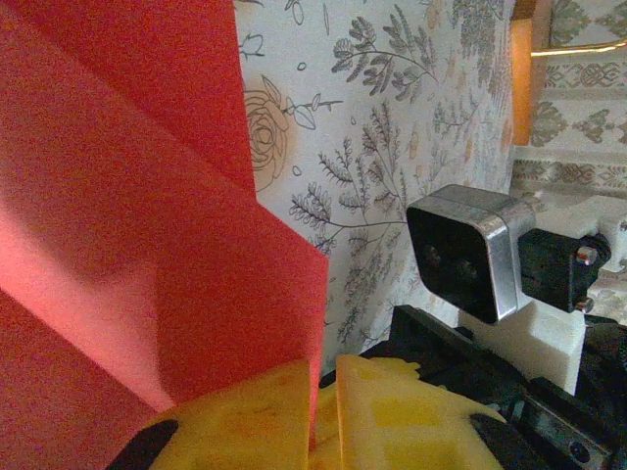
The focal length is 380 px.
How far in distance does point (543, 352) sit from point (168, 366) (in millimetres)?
127

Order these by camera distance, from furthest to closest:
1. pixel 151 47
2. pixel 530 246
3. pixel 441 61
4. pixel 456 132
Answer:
pixel 456 132
pixel 441 61
pixel 530 246
pixel 151 47

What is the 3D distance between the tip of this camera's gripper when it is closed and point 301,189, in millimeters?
56

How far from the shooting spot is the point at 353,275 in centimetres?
16.5

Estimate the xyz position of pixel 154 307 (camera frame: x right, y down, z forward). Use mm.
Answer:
(-32, 14, 75)

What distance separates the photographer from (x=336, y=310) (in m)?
0.158

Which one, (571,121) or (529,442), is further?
(571,121)

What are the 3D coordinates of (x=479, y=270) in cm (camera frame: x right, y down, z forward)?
(5.4, 1.2, 12.6)

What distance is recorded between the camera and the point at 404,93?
0.575ft

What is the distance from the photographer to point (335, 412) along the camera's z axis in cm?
14.0

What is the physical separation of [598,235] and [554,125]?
569mm

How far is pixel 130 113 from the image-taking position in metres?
0.064

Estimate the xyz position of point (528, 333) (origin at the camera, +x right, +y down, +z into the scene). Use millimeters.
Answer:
(77, 36, 138)

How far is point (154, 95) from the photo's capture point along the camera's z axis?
0.070 meters

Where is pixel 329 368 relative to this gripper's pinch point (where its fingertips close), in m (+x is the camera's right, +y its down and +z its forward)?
(0.004, 0.023, 0.069)

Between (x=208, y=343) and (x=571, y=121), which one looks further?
(x=571, y=121)

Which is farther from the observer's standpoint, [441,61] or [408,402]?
[441,61]

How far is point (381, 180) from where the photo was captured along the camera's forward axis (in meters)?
0.172

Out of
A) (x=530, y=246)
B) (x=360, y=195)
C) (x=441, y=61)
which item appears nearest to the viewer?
(x=530, y=246)

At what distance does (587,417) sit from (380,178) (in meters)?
0.114

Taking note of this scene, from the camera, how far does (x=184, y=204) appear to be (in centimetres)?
7.4

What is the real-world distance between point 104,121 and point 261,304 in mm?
50

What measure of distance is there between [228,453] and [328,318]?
9.8 cm

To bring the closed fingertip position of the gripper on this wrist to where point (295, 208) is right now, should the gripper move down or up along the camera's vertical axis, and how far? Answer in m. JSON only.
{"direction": "up", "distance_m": 0.043}

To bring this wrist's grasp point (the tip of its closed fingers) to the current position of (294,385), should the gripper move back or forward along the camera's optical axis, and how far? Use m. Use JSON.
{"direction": "back", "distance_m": 0.018}

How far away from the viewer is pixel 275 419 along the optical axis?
64 mm

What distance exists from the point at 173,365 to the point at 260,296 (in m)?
0.023
